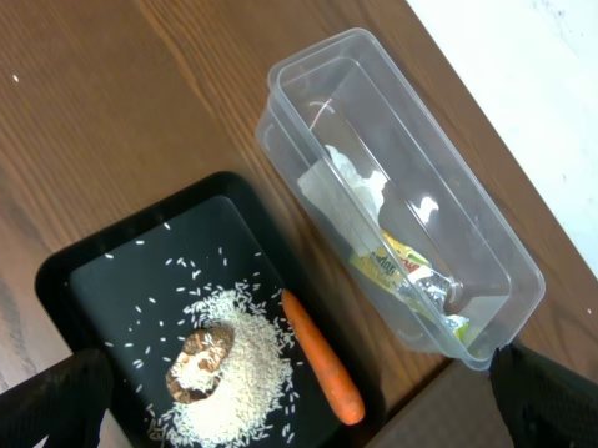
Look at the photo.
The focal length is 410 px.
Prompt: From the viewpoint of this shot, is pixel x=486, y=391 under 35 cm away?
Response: Nope

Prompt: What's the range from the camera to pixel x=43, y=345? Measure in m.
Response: 0.318 m

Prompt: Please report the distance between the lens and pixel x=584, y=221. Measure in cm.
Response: 54.9 cm

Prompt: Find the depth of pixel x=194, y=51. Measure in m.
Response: 0.433 m

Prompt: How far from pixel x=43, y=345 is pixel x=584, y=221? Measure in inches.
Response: 25.4 in

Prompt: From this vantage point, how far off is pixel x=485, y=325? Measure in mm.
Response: 395 mm

